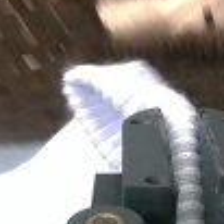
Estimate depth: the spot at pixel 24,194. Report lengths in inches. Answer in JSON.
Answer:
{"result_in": 8.8}
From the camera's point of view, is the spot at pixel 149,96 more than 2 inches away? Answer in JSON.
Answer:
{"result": true}
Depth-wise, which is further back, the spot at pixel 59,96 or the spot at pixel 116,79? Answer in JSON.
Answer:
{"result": "spot at pixel 59,96"}
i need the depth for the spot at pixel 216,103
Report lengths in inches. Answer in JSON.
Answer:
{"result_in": 8.2}
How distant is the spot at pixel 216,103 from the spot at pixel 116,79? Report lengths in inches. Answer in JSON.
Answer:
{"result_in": 3.5}
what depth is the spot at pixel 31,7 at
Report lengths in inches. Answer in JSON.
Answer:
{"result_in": 7.7}
